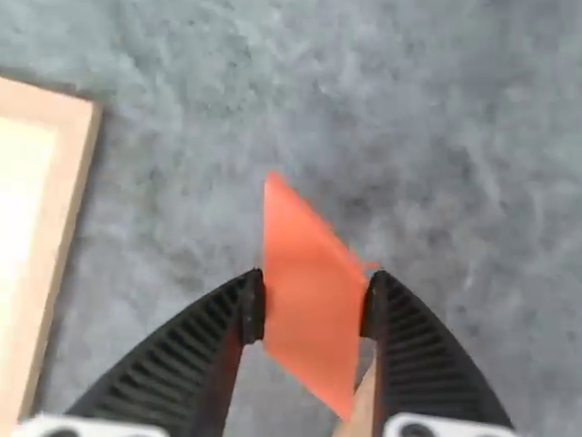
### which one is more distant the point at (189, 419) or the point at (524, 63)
The point at (524, 63)

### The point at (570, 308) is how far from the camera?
168 millimetres

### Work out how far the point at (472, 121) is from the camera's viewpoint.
159 millimetres

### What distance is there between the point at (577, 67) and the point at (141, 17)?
149 millimetres

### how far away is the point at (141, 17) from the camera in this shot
148 millimetres

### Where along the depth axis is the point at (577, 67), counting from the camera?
159 millimetres

